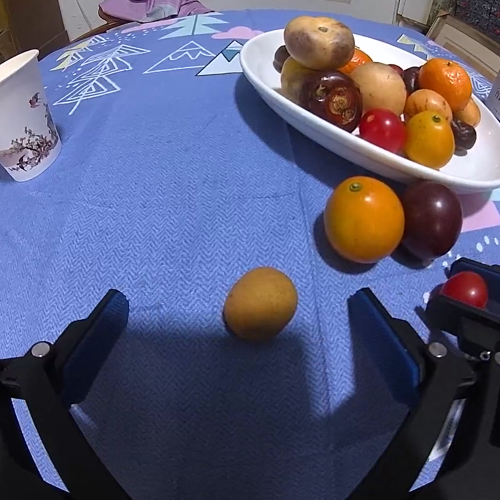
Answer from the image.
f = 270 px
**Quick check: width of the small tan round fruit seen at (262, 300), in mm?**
Approx. 29 millimeters.

